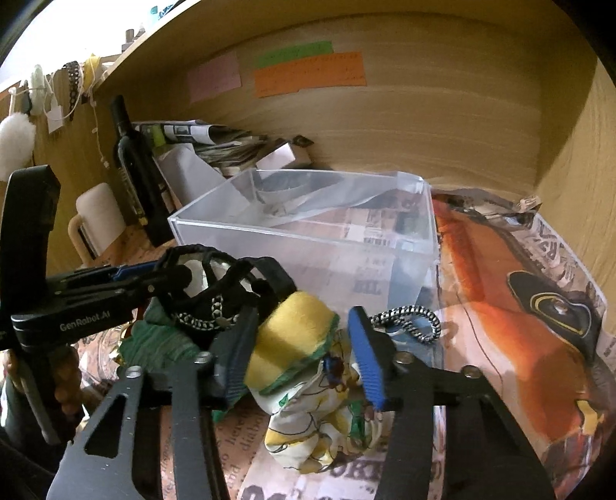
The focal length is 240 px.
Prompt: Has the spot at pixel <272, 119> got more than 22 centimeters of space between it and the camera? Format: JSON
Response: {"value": true}

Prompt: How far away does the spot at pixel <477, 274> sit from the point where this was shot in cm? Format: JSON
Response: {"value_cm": 20.9}

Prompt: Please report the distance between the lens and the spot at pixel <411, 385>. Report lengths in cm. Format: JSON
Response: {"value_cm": 6.1}

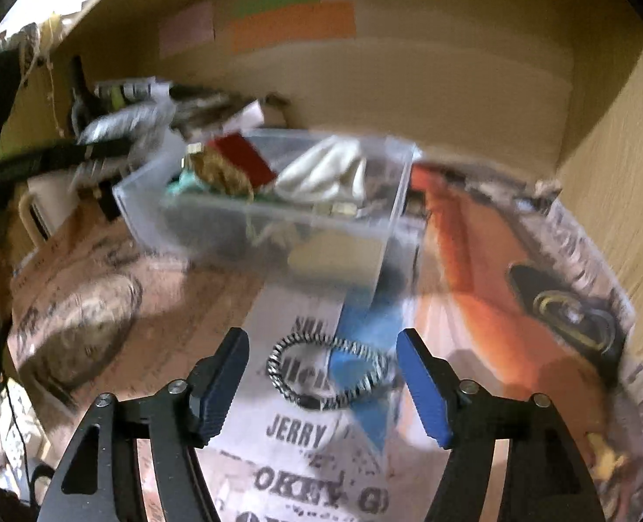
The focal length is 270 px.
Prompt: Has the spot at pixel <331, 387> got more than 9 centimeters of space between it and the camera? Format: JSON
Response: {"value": true}

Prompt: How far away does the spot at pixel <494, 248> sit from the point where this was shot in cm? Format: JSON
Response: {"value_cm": 23.2}

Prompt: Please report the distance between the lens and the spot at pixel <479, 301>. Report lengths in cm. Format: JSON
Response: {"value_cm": 18.4}

